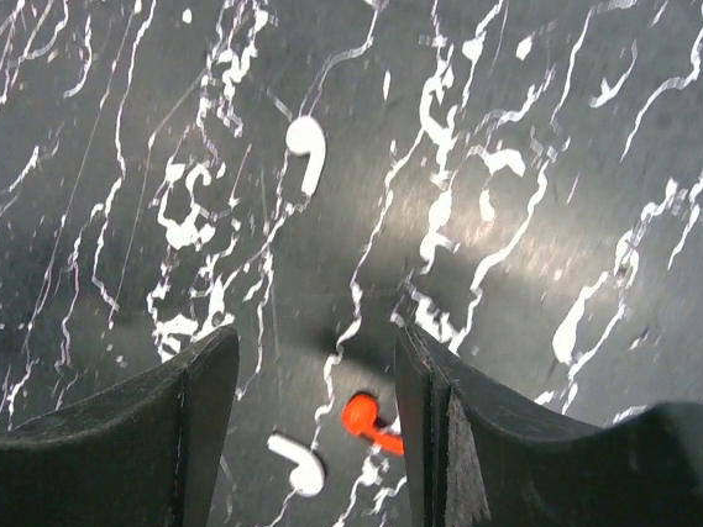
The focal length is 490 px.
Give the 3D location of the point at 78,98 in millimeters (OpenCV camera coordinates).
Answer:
(-137, -83, 242)

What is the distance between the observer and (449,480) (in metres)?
0.083

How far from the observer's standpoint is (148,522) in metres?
0.074

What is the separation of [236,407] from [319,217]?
100 millimetres

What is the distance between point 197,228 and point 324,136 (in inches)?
2.96

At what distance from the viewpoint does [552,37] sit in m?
0.207

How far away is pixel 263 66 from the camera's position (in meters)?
0.227

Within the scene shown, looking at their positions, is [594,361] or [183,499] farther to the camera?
[594,361]

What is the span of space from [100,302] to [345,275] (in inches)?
4.98

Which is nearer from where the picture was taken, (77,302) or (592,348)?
(592,348)

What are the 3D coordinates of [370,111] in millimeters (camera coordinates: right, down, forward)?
(8, -68, 219)

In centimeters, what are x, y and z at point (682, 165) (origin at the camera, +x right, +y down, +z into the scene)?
(13.5, -4.0, 20.0)

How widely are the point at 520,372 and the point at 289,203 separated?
128 mm

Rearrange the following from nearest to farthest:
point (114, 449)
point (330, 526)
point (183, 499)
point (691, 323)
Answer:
point (114, 449) → point (183, 499) → point (691, 323) → point (330, 526)

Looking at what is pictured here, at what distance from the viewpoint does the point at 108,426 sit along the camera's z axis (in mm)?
69

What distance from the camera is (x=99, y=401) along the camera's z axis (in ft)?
0.276

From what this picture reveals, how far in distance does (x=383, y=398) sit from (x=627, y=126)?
0.155 metres

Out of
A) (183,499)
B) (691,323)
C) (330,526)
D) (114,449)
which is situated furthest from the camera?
(330,526)

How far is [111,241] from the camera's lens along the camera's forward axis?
0.240 m

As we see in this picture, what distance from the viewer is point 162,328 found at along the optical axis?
237mm

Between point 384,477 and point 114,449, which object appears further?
point 384,477

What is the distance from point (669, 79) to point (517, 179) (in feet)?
0.231

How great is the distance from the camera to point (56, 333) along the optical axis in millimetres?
246
